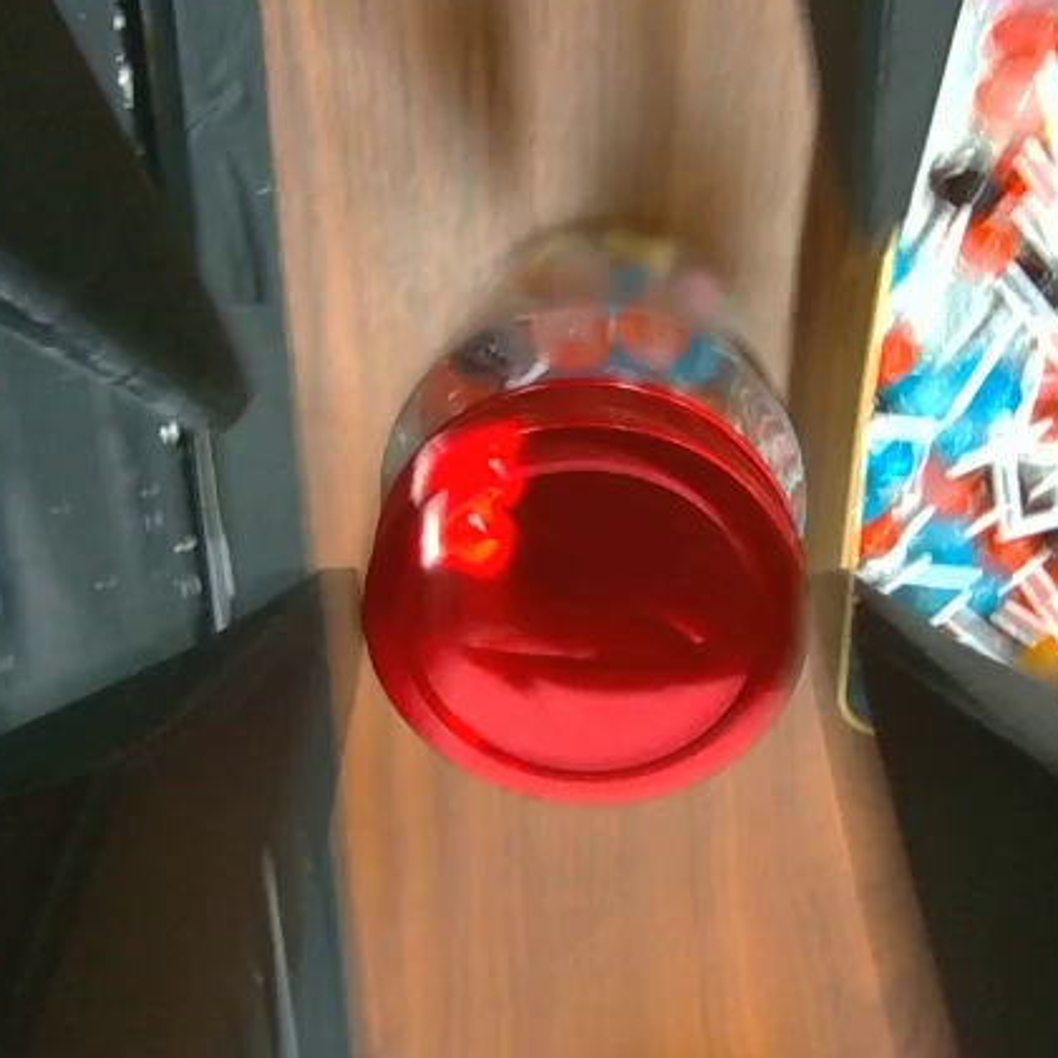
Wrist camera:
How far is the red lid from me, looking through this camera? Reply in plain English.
Around 133 mm.
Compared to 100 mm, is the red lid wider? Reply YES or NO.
NO
